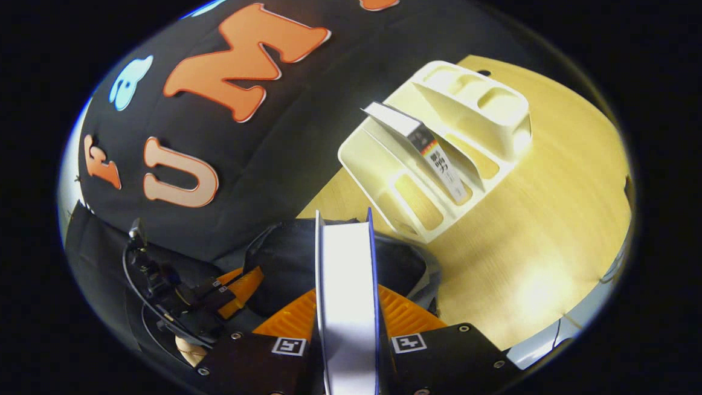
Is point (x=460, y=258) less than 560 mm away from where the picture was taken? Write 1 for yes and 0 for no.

1

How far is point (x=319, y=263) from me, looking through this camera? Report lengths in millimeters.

About 116 mm

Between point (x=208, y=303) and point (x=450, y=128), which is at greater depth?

Point (x=450, y=128)

